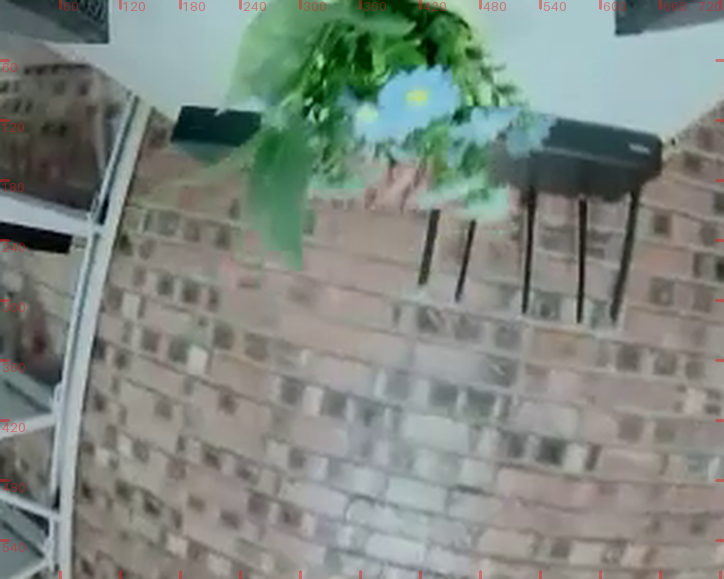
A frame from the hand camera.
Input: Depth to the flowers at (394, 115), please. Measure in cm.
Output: It's 17.7 cm away.
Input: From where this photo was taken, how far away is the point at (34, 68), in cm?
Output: About 83.7 cm.
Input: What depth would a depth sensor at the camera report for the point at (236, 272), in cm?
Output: About 72.8 cm.
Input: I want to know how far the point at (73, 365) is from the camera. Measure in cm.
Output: Depth: 72.3 cm.
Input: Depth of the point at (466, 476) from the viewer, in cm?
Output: Somewhere near 66.3 cm.
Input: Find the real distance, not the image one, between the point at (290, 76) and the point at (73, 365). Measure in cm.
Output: Just about 83.3 cm.
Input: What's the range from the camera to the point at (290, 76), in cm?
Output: 19.2 cm, roughly.
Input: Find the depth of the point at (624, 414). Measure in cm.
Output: Maybe 62.0 cm.
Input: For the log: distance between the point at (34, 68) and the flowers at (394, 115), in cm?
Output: That's roughly 132.9 cm.
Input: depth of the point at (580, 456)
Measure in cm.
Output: Depth: 63.1 cm.
